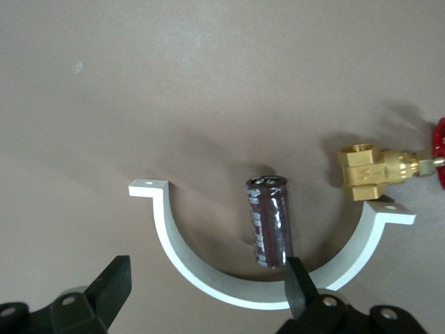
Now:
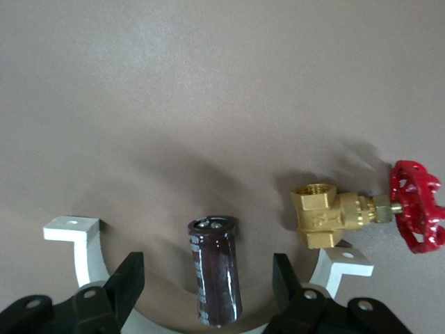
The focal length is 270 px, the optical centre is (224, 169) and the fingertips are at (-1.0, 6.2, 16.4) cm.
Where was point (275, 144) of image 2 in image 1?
[321, 109]
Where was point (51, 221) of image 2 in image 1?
[132, 182]
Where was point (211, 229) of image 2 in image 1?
[267, 184]
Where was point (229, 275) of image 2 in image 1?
[283, 225]
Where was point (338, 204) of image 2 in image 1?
[382, 159]
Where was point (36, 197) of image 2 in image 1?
[117, 163]
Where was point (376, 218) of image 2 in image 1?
[419, 171]
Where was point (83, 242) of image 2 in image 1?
[161, 197]
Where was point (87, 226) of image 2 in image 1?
[161, 185]
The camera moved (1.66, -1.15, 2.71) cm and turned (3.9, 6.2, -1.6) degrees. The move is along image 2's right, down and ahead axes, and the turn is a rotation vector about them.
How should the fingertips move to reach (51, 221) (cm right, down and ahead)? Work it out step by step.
Match in image 1: (132, 182)
Lens distortion: small
Without the rotation = (132, 182) rotated by (-3.9, -6.2, 1.6) degrees = (97, 198)
Parallax in x = 97 - 51 = 46 px
Pixels from centre = 97 - 224 = -127 px
Depth = (focal length * move right - pixels from centre * move ahead) / parallax = (270 * 1.66 - (-127) * 2.71) / 46 = (448.2 - (-344.17)) / 46 = 792.37 / 46 = 17.2 cm
Right of the camera = (x - centre x) * depth / focal length = (51 - 224) * 17.2 / 270 = -11.0 cm
Down from the camera = (y - centre y) * depth / focal length = (221 - 169) * 17.2 / 270 = 3.3 cm
From the fingertips = (right, down, depth) - fingertips = (-11.0, 3.3, 17.2) - (-1.0, 6.2, 16.4) = (-10.0, -2.9, 0.8) cm
Between the fingers? no
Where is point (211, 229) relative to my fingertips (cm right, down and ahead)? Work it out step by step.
Match in image 1: (267, 184)
Lens distortion: small
Without the rotation = (267, 184) rotated by (-3.9, -6.2, 1.6) degrees = (237, 203)
Parallax in x = 237 - 211 = 26 px
Pixels from centre = 237 - 224 = 13 px
Depth = (focal length * move right - pixels from centre * move ahead) / parallax = (270 * 1.66 - 13 * 2.71) / 26 = (448.2 - 35.23) / 26 = 412.97 / 26 = 15.9 cm
Right of the camera = (x - centre x) * depth / focal length = (211 - 224) * 15.9 / 270 = -0.8 cm
Down from the camera = (y - centre y) * depth / focal length = (229 - 169) * 15.9 / 270 = 3.5 cm
From the fingertips = (right, down, depth) - fingertips = (-0.8, 3.5, 15.9) - (-1.0, 6.2, 16.4) = (0.2, -2.7, -0.5) cm
Between the fingers? no
